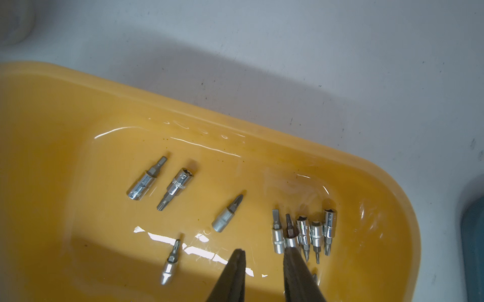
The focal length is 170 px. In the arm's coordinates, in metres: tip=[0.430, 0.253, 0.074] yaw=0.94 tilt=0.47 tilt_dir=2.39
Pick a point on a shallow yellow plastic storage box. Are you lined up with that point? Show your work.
Shallow yellow plastic storage box: at (88, 130)
Where the gripper would land: (250, 217)
Offset right in the picture ≈ -0.130 m
Offset up in the picture ≈ 0.069 m
Picture right, in the arm's axes = (cos(yaw), sin(yaw)) = (cos(0.94), sin(0.94)) = (0.590, 0.808)
Picture up, in the arm's axes = (-sin(yaw), cos(yaw)) = (-0.808, 0.590)
Move = offset right * picture right + offset up * picture up = -0.130 * (0.590, 0.808) + 0.069 * (-0.808, 0.590) = (-0.132, -0.064) m
New position = tip + move = (0.430, 0.253) + (-0.132, -0.064) = (0.298, 0.189) m
Distance to move = sqrt((-0.132)^2 + (-0.064)^2) = 0.147 m
Lined up (within 0.02 m)? 0.147 >= 0.02, so no
